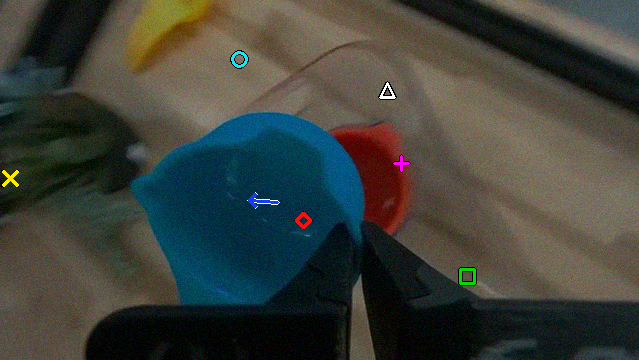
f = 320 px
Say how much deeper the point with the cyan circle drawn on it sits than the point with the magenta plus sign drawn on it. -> 113 mm.
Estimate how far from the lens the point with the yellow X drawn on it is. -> It's about 290 mm away.
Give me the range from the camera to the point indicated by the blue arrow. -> Approximately 126 mm.
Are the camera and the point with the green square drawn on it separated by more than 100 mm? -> Yes.
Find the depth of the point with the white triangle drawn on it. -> I'd estimate 270 mm.
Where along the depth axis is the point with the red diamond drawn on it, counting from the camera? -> Roughly 123 mm.
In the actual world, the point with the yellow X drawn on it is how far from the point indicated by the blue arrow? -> 304 mm or so.
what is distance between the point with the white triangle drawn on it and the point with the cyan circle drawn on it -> About 146 mm, straight-line.
